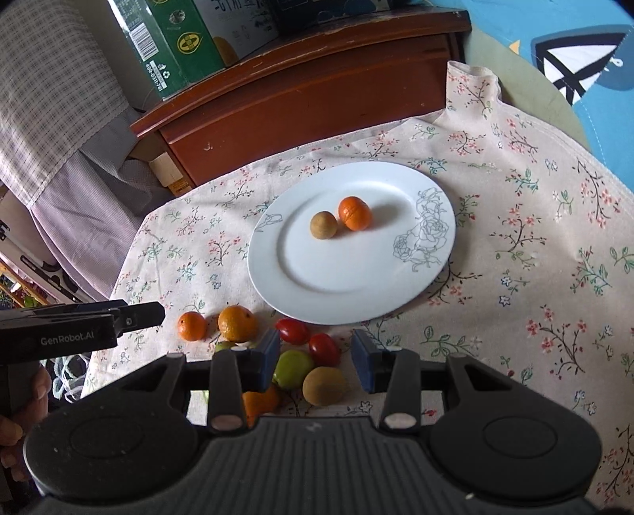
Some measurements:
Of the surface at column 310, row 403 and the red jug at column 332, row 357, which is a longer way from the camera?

I don't see any red jug in this image.

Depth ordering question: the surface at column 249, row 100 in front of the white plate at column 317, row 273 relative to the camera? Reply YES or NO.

NO

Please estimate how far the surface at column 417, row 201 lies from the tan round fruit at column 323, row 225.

0.096 m

